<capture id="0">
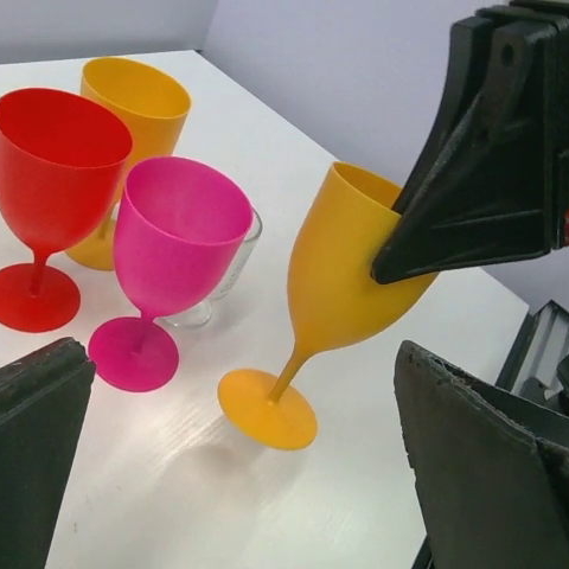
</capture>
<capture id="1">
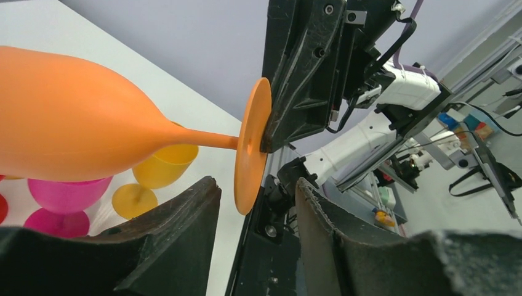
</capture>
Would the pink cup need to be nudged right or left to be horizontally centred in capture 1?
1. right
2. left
1.

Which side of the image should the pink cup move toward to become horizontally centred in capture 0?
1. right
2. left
1.

